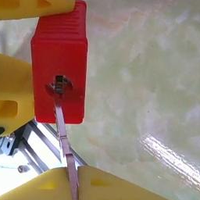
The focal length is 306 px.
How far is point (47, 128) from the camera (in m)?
0.395
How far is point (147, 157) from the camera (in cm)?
28.0
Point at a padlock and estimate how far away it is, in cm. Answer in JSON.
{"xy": [62, 51], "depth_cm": 10.9}
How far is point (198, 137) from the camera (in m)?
0.248
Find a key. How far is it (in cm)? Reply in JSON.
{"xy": [62, 130], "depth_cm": 10.3}
